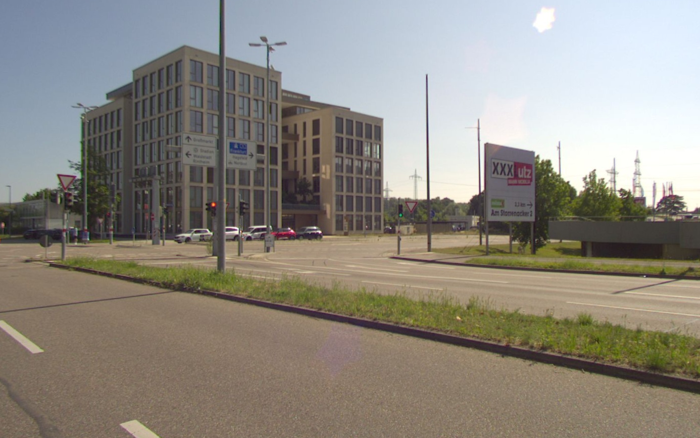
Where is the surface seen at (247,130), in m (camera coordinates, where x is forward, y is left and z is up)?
(79.42, 16.10, 13.60)

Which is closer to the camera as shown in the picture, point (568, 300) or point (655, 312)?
point (655, 312)

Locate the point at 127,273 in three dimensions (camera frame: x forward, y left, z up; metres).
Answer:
(15.46, 6.76, -1.60)

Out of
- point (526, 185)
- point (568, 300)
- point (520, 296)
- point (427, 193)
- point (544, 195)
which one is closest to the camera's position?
point (568, 300)

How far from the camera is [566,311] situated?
882 cm

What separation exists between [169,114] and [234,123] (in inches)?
362

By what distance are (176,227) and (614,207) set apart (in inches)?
2235

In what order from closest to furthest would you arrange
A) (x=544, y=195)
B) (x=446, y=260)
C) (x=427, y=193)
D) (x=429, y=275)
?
(x=429, y=275)
(x=446, y=260)
(x=427, y=193)
(x=544, y=195)

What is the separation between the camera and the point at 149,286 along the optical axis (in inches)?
501

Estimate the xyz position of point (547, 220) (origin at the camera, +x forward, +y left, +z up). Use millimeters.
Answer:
(40793, -16156, -133)

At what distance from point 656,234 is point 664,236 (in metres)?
0.45

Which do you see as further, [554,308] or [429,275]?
[429,275]

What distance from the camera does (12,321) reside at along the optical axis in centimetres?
834

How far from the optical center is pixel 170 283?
40.0 ft

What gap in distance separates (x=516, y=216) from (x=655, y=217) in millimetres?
7974

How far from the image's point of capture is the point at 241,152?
30046mm

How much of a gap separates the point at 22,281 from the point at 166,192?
62.5 metres

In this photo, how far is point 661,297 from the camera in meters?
11.0

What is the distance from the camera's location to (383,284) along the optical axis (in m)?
14.5

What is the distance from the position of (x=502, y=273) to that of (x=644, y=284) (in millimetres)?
5535

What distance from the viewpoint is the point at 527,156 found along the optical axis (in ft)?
99.0

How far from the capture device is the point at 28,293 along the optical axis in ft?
40.3

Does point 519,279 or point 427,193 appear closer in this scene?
point 519,279
